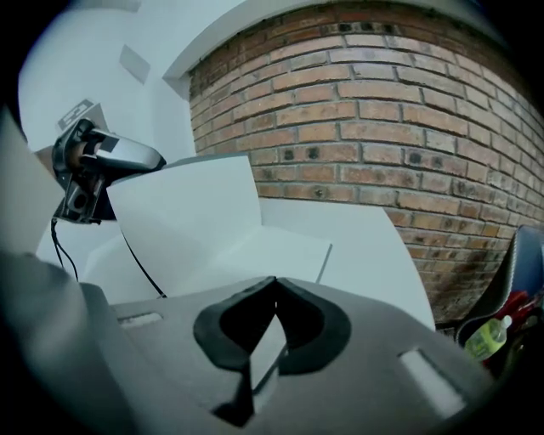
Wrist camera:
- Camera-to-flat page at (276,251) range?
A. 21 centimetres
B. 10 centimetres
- A.
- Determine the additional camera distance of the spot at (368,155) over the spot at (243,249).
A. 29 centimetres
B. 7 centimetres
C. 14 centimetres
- B.
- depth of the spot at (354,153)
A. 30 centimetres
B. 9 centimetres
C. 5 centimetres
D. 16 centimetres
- A.
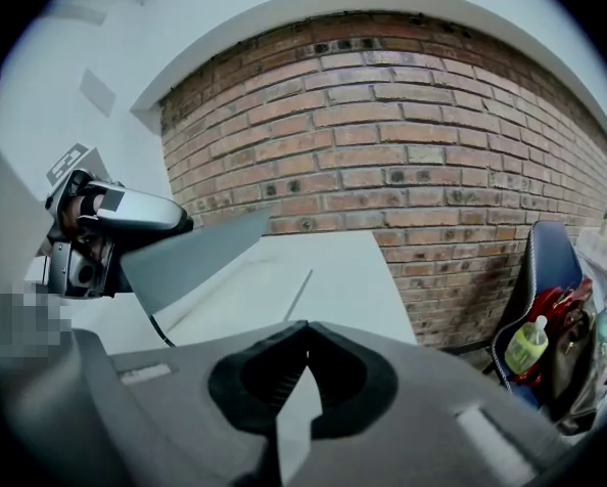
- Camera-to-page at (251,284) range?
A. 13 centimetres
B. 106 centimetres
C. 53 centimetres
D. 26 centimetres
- D.
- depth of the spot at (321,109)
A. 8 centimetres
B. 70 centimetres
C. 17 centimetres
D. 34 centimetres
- D.
